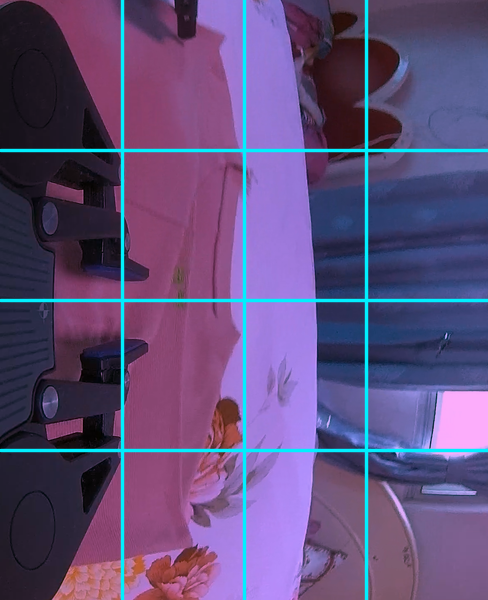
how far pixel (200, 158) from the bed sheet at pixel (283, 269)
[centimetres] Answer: 16.8 cm
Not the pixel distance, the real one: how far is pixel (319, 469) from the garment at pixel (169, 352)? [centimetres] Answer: 120.2 cm
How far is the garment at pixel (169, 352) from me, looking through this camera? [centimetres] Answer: 21.7 cm
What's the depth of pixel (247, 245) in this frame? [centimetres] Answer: 31.2 cm
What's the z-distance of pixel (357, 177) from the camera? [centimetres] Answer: 128.6 cm
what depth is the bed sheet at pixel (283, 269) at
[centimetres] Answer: 37.0 cm
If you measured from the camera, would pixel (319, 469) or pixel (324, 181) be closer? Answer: pixel (319, 469)
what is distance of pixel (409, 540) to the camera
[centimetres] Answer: 86.2 cm
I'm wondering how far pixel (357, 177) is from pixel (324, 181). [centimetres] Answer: 16.0 cm
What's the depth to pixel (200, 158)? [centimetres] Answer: 25.4 cm
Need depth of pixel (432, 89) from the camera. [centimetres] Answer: 111.2 cm
